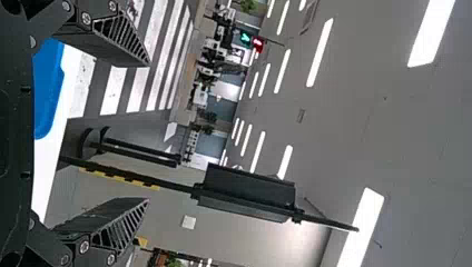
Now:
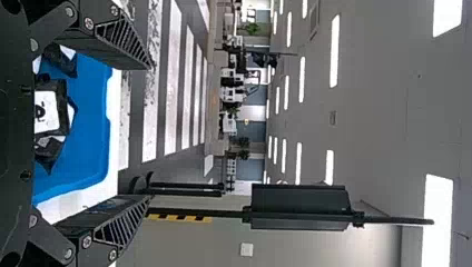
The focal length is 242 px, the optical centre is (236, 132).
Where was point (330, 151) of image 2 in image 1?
[289, 147]
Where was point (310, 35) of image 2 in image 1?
[301, 29]
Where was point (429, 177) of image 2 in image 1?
[366, 190]
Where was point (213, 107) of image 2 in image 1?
[188, 75]
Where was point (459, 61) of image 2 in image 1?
[420, 95]
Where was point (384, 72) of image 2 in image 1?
[357, 87]
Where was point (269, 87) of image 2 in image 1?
[249, 69]
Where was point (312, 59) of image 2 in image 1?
[296, 54]
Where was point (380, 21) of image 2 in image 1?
[367, 37]
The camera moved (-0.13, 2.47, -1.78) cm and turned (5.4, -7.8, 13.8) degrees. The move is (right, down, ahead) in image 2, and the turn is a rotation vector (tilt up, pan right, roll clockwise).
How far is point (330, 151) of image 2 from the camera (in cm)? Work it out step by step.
In image 1: (289, 147)
Lens distortion: small
Corrected for the turn = (289, 147) rotated by (-5.4, 7.8, -13.8) degrees = (330, 153)
Disparity in y = 153 - 151 = 2 px, too small to triangulate
Depth by eye ≈ 413.9 cm
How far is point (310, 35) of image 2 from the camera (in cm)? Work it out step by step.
In image 1: (301, 29)
Lens distortion: small
Corrected for the turn = (301, 29) rotated by (-5.4, 7.8, -13.8) degrees = (310, 35)
Disparity in x = 310 - 310 = 0 px, too small to triangulate
Depth by eye ≈ 553.1 cm
